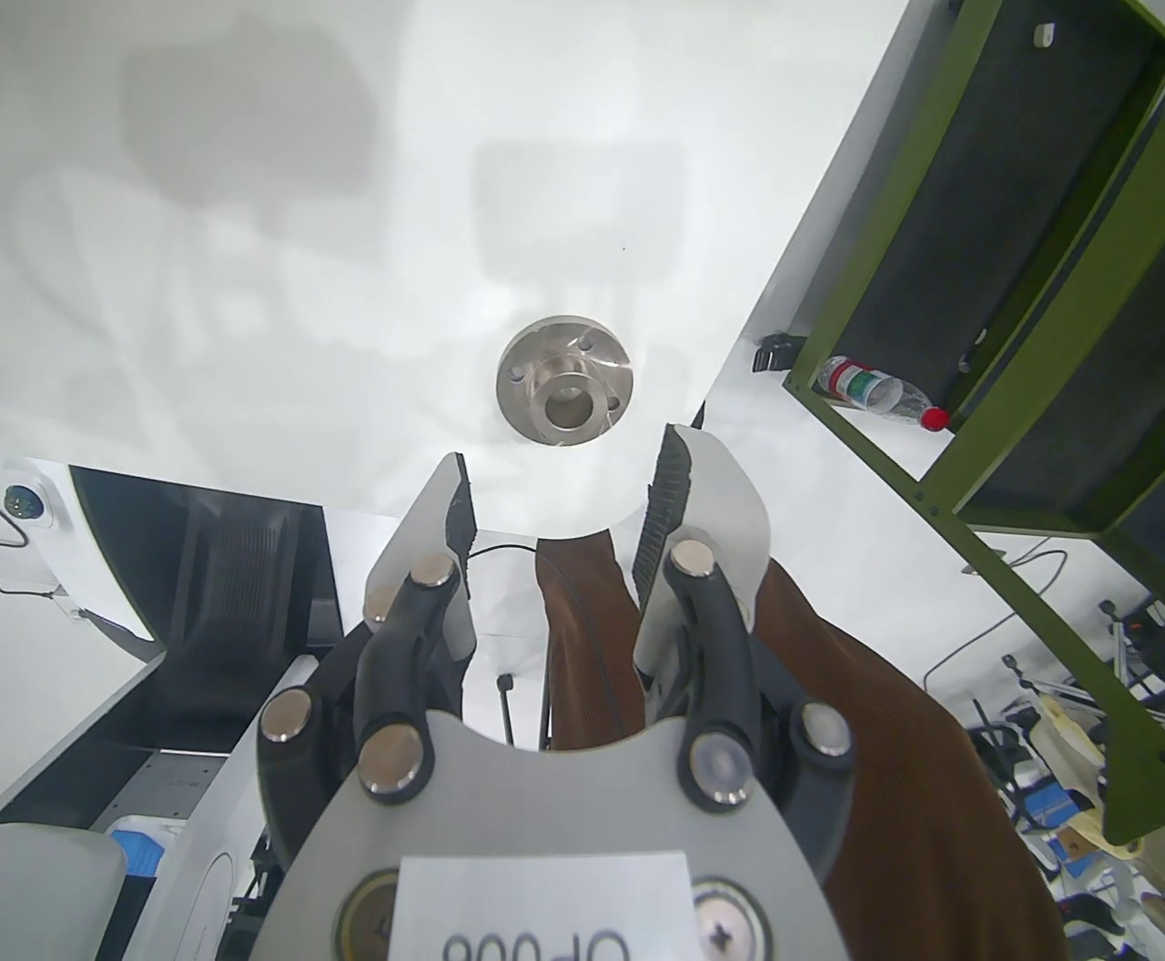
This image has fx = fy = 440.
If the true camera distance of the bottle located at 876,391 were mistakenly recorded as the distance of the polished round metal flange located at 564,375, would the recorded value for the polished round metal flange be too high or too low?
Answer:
too high
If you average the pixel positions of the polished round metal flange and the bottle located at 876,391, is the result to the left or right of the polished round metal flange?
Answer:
right
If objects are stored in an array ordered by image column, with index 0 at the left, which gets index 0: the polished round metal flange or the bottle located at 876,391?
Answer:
the polished round metal flange
